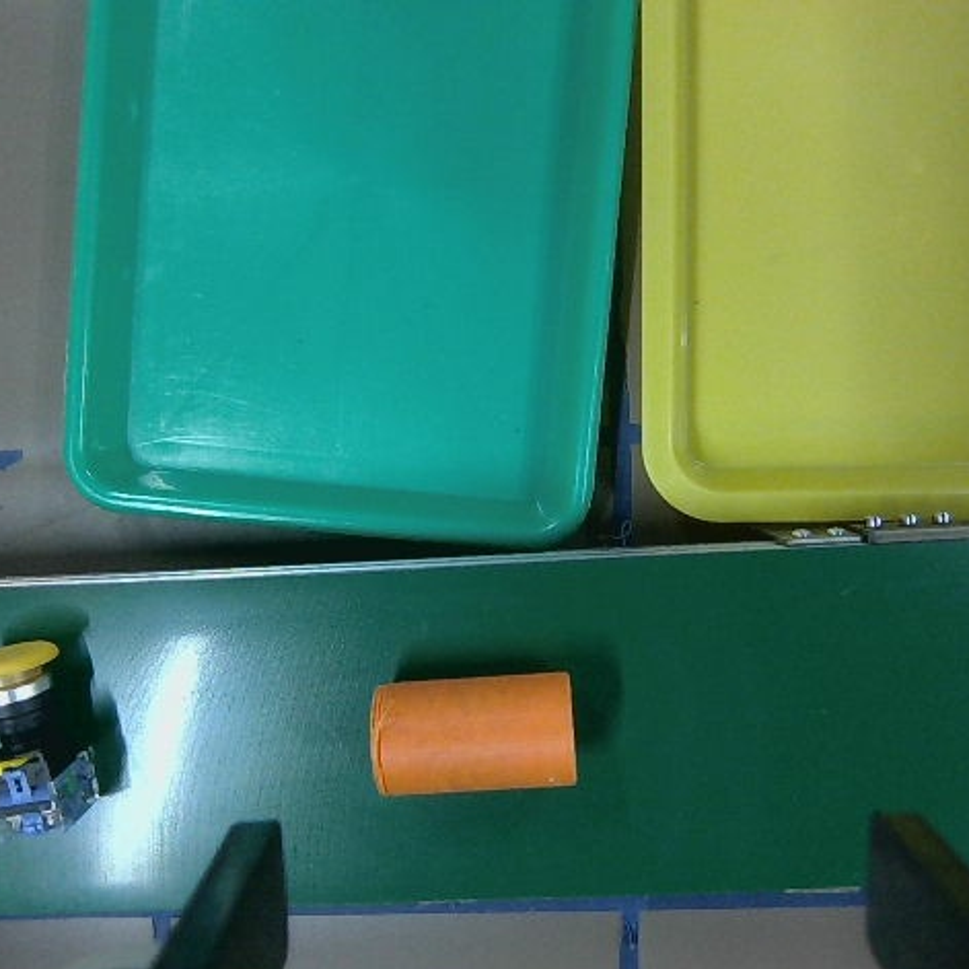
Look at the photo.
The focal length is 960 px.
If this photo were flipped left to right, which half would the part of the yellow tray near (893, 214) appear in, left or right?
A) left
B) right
A) left
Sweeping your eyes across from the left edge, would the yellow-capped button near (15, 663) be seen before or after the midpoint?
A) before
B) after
A) before
